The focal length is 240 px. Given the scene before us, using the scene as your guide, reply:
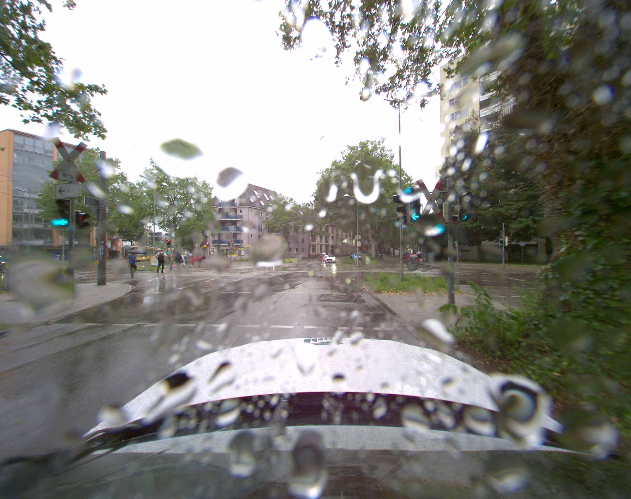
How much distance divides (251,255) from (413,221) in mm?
50774

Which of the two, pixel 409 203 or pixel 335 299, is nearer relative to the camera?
pixel 409 203

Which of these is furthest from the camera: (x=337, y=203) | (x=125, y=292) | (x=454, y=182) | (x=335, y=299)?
(x=337, y=203)

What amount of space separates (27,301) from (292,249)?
58437 millimetres

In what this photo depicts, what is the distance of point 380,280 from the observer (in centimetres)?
1040

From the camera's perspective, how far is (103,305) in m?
7.11

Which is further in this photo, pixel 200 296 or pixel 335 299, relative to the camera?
pixel 335 299

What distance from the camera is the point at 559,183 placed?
2390 cm

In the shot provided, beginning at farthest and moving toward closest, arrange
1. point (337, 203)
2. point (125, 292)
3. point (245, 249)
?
point (245, 249)
point (337, 203)
point (125, 292)

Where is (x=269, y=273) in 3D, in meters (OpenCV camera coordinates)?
(-6.26, 3.05, 29.49)

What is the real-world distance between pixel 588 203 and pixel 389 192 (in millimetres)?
27640

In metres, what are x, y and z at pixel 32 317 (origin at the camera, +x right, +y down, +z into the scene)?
(-7.10, 1.68, 5.83)

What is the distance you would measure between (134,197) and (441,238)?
151ft

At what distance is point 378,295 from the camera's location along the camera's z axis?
8.13 metres

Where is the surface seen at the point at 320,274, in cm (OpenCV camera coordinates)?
(2, 167, 1508)

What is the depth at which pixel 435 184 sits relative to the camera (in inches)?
258

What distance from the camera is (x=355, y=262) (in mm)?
26826

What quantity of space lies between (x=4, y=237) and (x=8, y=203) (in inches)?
248

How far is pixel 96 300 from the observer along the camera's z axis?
25.5 feet

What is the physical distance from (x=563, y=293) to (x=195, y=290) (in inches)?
405

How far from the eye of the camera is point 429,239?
39.2 metres

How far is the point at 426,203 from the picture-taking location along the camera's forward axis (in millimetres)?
6543

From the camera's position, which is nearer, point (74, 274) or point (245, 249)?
point (74, 274)
